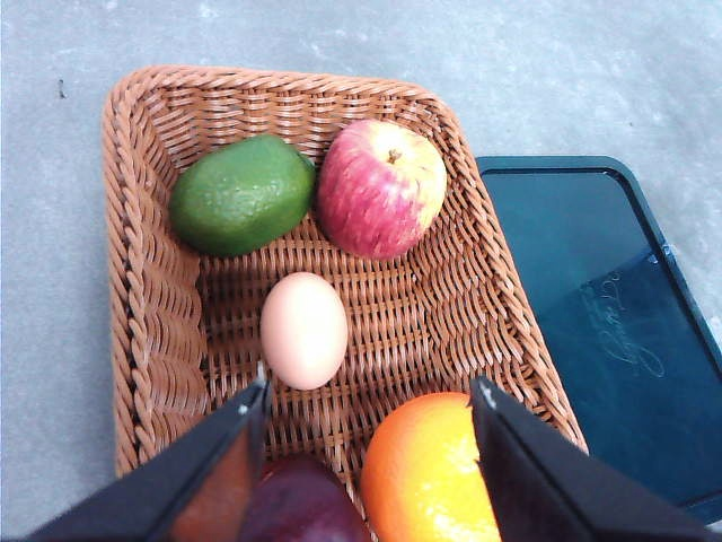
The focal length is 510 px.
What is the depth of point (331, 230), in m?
0.289
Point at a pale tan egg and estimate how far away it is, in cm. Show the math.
Pixel: (305, 328)
Opposite edges: (304, 272), (304, 388)
Size in the image = 388 − 272 = 116 px
True size ≈ 5.8 cm
Depth = focal length × true size ÷ size in the image = 510 × 5.8 ÷ 116 = 25.5 cm
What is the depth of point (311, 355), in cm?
24.1
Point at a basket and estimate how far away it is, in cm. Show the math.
Pixel: (440, 315)
Opposite edges: (334, 76), (351, 494)
Size in the image = √((351 − 334)² + (494 − 76)²) = 418 px
True size ≈ 23.1 cm
Depth = focal length × true size ÷ size in the image = 510 × 23.1 ÷ 418 = 28.2 cm
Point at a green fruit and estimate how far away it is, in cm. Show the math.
Pixel: (246, 192)
Opposite edges: (174, 230), (311, 162)
Size in the image = √((311 − 174)² + (230 − 162)²) = 153 px
True size ≈ 8.0 cm
Depth = focal length × true size ÷ size in the image = 510 × 8.0 ÷ 153 = 26.7 cm
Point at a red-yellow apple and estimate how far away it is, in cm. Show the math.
Pixel: (381, 185)
Opposite edges: (359, 254), (401, 126)
Size in the image = √((401 − 359)² + (254 − 126)²) = 135 px
True size ≈ 7.5 cm
Depth = focal length × true size ÷ size in the image = 510 × 7.5 ÷ 135 = 28.3 cm
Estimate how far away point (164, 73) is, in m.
0.270
